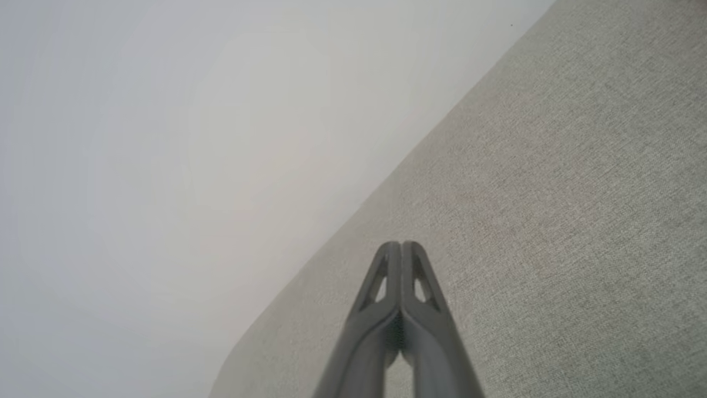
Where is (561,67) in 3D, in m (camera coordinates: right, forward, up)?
(0.163, 0.276, 0.103)

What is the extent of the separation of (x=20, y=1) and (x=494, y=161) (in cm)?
54.7

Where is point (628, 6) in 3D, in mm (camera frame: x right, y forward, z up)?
(200, 245, 140)

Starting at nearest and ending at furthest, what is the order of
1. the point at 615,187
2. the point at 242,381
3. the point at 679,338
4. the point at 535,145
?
the point at 679,338 < the point at 615,187 < the point at 535,145 < the point at 242,381

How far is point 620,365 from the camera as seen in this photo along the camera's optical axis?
150 millimetres

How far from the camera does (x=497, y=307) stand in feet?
0.714

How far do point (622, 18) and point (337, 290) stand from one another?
0.356 metres

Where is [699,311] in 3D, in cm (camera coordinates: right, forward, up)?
(13.6, 13.2, -4.5)

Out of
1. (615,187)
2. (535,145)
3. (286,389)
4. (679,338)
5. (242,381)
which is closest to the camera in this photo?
(679,338)

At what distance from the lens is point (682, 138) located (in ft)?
0.542

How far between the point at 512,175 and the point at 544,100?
0.068 meters

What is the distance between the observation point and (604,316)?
163 millimetres

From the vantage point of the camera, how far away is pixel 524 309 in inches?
7.91

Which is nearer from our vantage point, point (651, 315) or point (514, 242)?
point (651, 315)

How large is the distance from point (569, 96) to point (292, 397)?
365 mm

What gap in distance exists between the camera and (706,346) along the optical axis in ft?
0.414

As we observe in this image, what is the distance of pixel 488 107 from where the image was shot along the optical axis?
0.344 m

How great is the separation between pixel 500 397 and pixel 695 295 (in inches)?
4.13

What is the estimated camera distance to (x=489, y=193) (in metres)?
0.273

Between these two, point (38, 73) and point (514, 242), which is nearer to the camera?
point (514, 242)

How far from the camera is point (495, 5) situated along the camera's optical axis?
1.619 ft

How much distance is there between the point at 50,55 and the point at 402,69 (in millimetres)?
438

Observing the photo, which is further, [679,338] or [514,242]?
[514,242]
